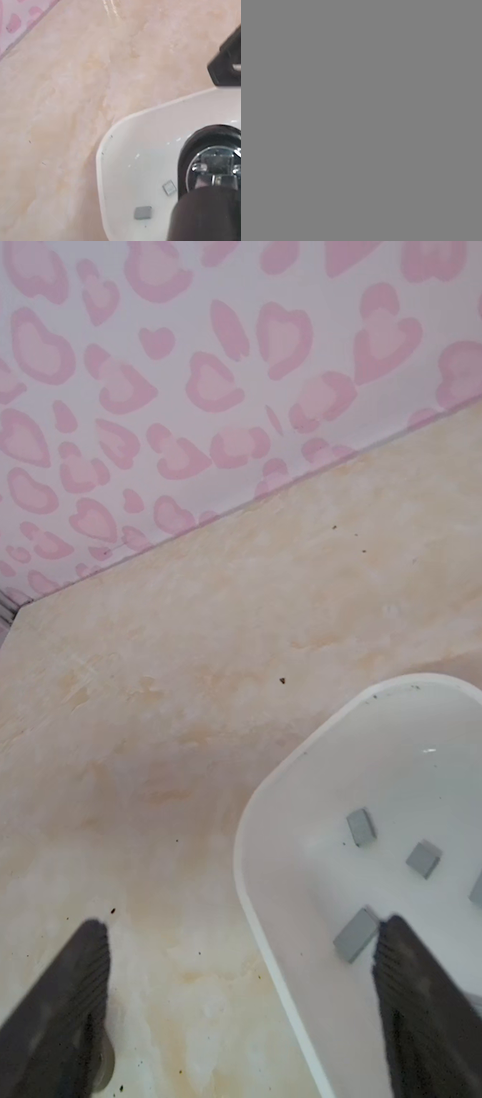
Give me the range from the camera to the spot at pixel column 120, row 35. 60.1cm
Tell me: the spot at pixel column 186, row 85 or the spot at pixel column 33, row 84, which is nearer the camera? the spot at pixel column 186, row 85
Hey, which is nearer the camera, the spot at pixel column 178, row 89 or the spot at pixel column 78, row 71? the spot at pixel column 178, row 89
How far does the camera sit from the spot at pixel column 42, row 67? 60.7cm
